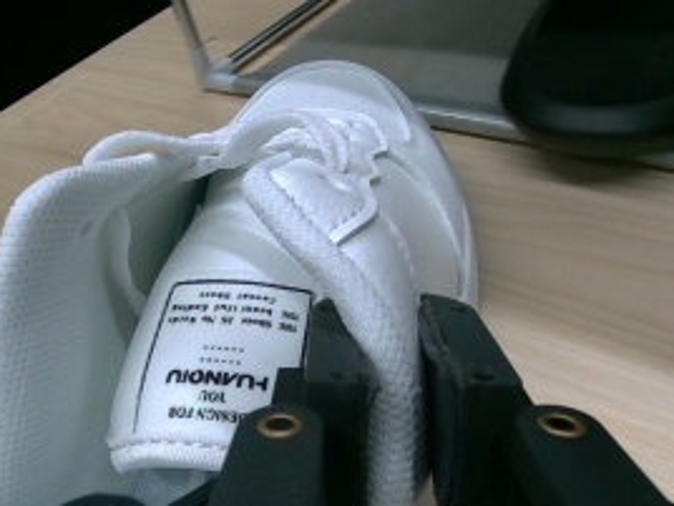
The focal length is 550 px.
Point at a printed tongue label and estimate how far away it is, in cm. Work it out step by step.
Location: (230, 333)
Endpoints: (210, 440), (234, 284)
Apparent size = √((234 − 210)² + (440 − 284)²) = 158 px
Physical size ≈ 2.8 cm
Depth = focal length × physical size / apparent size = 550 × 2.8 / 158 = 9.7 cm
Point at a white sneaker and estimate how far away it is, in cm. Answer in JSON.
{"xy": [315, 185], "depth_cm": 12.8}
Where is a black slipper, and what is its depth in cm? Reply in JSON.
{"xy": [627, 69], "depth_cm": 21.9}
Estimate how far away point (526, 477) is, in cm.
6.6
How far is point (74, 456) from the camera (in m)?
0.095
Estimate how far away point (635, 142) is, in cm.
20.3
